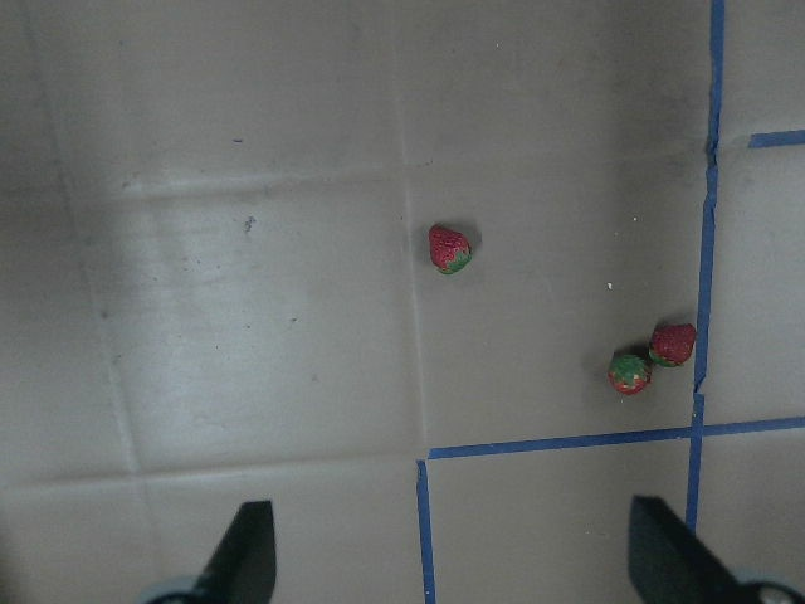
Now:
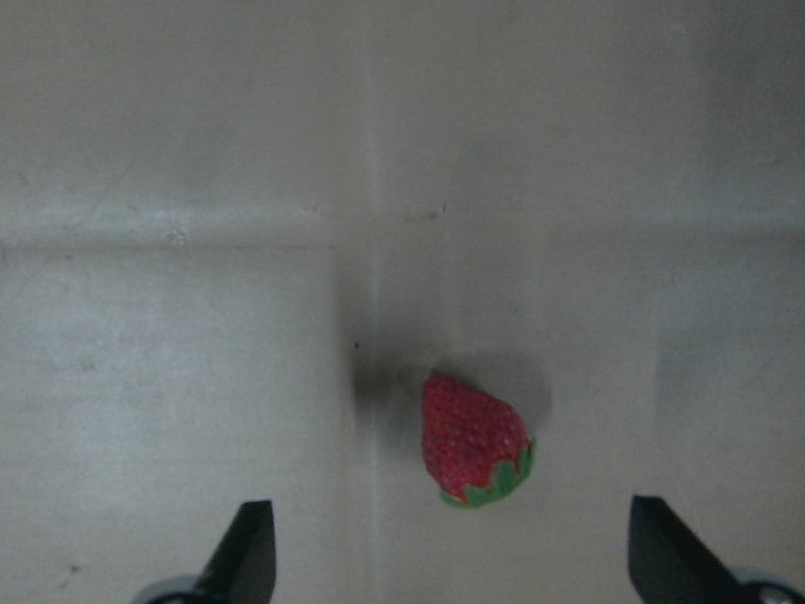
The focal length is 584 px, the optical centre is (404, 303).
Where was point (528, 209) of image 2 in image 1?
[465, 159]
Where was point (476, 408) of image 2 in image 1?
[449, 236]
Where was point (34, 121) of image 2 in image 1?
[277, 140]
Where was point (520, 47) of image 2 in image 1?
[456, 97]
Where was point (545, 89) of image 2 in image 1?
[467, 112]
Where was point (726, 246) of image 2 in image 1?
[546, 167]
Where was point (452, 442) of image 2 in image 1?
[440, 248]
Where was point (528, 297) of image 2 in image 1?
[468, 194]
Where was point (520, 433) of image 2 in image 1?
[465, 243]
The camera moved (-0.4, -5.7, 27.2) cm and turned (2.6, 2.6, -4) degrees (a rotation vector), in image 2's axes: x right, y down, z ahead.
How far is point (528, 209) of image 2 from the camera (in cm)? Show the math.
Same point in image 1: (465, 159)
Lens distortion: small
Corrected for the turn = (465, 159) rotated by (-2.6, -2.6, 4) degrees = (447, 191)
Parallax in x = 447 − 528 = -81 px
Pixels from centre = 447 − 404 = 43 px
Depth = (focal length × move right − pixels from centre × move ahead) ÷ parallax = (584 × (-0.4) − 43 × 27.2) ÷ (-81) = (-233.6 − 1169.6) ÷ (-81) = -1403.2 ÷ (-81) = 17.3 cm
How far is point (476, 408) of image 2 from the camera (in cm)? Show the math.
Same point in image 1: (449, 236)
Lens distortion: small
Corrected for the turn = (449, 236) rotated by (-2.6, -2.6, 4) degrees = (426, 265)
Parallax in y = 265 − 408 = -143 px
Pixels from centre = 265 − 303 = -38 px
Depth = (focal length × move down − pixels from centre × move ahead) ÷ parallax = (584 × (-5.7) − (-38) × 27.2) ÷ (-143) = (-3328.8 − (-1033.6)) ÷ (-143) = -2295.2 ÷ (-143) = 16.1 cm
